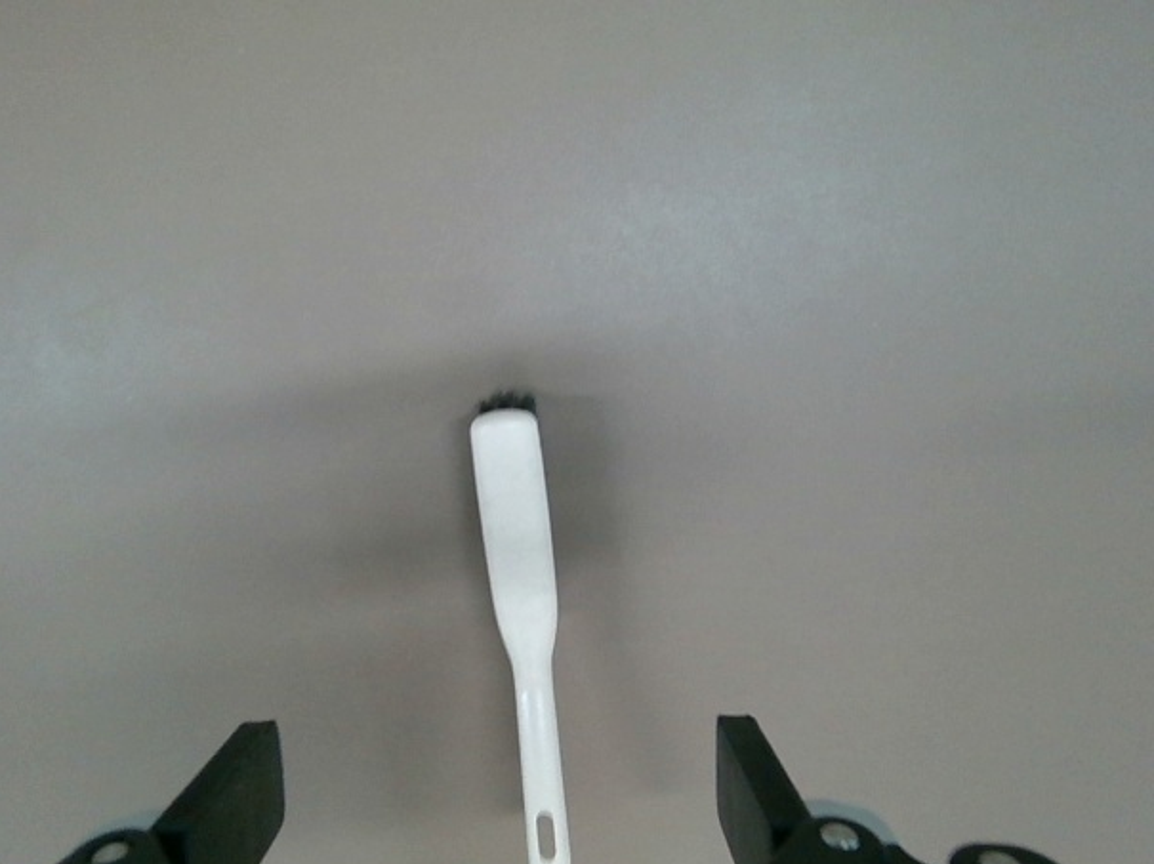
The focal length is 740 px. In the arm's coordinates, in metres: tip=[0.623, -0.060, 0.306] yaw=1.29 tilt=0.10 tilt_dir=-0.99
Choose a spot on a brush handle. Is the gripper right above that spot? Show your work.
Brush handle: pixel (546, 815)
Where the gripper would land: (556, 464)
Gap right in the image ≈ -0.005 m
Gap up in the image ≈ -0.198 m
Image right, in the arm's axes = (cos(yaw), sin(yaw)) = (cos(1.29), sin(1.29)) = (0.277, 0.961)
Image up, in the arm's axes = (-sin(yaw), cos(yaw)) = (-0.961, 0.277)
Move = gap right * image right + gap up * image up = -0.005 * (0.277, 0.961) + (-0.198) * (-0.961, 0.277) = (0.189, -0.060) m
New position = tip + move = (0.623, -0.060) + (0.189, -0.060) = (0.812, -0.120) m
Length of the move = sqrt(0.189^2 + (-0.060)^2) = 0.198 m
Lined up (within 0.02 m)? 0.198 >= 0.02, so no
